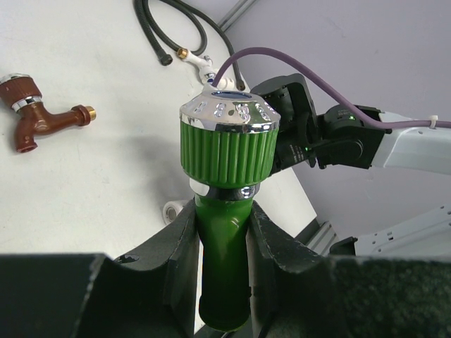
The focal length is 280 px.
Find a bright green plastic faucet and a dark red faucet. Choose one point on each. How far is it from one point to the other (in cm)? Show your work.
Bright green plastic faucet: at (229, 128), depth: about 9.4 cm
Dark red faucet: at (19, 91), depth: about 29.6 cm
Offset across the image: about 23.7 cm
Depth offset = 29.6 - 9.4 = 20.2 cm
Total distance = sqrt(offset across the image^2 + depth offset^2) = sqrt(23.7^2 + 20.2^2) = 31.1 cm
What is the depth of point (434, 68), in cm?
64.3
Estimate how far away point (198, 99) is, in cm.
10.5
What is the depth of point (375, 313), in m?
0.030
